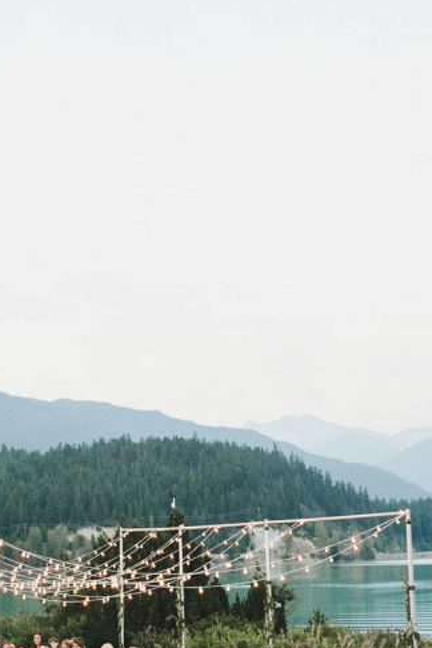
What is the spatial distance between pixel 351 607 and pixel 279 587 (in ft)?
160

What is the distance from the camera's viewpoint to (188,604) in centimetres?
2850

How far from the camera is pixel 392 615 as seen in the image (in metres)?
64.7

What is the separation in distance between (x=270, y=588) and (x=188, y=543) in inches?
333

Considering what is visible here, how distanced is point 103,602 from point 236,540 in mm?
11077

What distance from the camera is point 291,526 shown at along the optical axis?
14.5m

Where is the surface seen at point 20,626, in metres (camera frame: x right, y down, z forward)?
(-6.67, 10.31, 35.26)

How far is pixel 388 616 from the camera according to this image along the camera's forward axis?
6395 centimetres

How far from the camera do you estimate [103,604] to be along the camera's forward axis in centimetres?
2978

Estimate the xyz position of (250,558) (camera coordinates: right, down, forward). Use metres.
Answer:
(0.59, 4.14, 18.53)

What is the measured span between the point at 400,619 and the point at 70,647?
46018 millimetres

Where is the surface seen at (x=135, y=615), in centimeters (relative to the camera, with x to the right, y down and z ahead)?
(-226, 810, 2892)

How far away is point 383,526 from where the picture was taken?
41.4 feet

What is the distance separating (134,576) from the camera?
26220 millimetres

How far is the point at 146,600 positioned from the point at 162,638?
2.75m

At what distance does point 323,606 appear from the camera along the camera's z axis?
75119 millimetres

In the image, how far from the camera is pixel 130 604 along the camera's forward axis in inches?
1141
